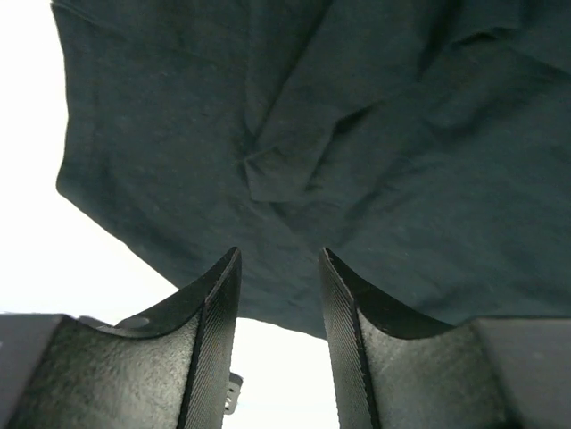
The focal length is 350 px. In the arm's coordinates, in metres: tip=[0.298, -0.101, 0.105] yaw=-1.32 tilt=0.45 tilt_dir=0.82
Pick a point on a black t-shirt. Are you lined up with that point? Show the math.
Black t-shirt: at (393, 134)
Where the gripper would land: (314, 179)
Offset right in the picture ≈ 0.046 m
Offset up in the picture ≈ 0.033 m
Picture right, in the arm's axes = (cos(yaw), sin(yaw)) = (cos(-1.32), sin(-1.32)) = (0.248, -0.969)
Picture up, in the arm's axes = (-sin(yaw), cos(yaw)) = (0.969, 0.248)
Move = offset right × picture right + offset up × picture up = 0.046 × (0.248, -0.969) + 0.033 × (0.969, 0.248) = (0.043, -0.036) m
Target = tip + move = (0.298, -0.101) + (0.043, -0.036) = (0.341, -0.137) m
Distance to move = √(0.043² + (-0.036)²) = 0.056 m
Lined up (within 0.02 m)? 0.056 ≥ 0.02, so no
